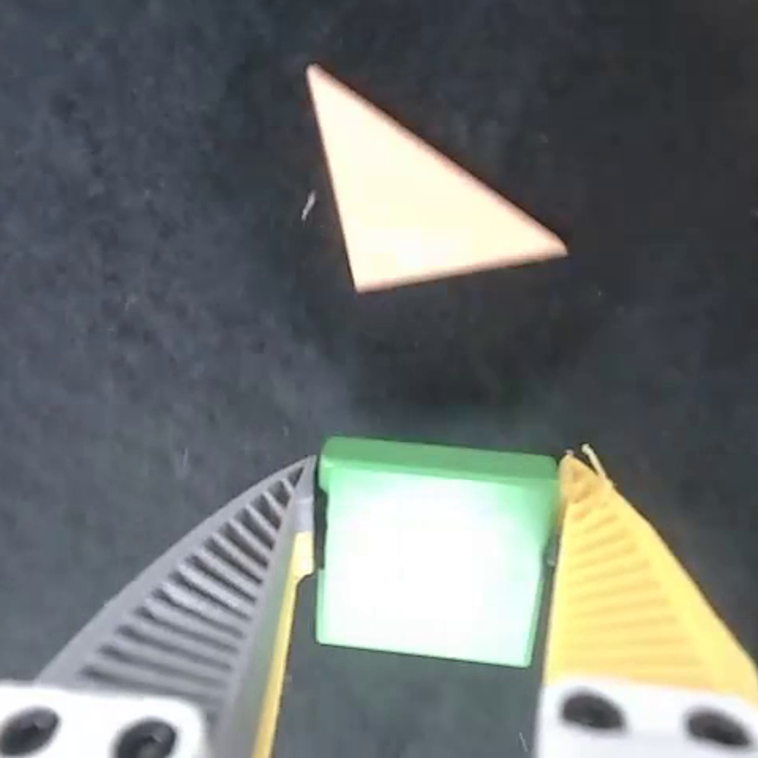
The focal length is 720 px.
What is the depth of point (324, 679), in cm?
20.4
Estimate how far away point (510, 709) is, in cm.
22.2
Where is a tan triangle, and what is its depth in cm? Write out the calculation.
Pixel: (412, 198)
Opposite edges: (353, 278), (441, 155)
Apparent size = sqrt((441 - 353)**2 + (278 - 155)**2) = 151 px
True size ~ 2.8 cm
Depth = focal length * true size / apparent size = 720 * 2.8 / 151 = 13.4 cm
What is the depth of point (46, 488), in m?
0.157
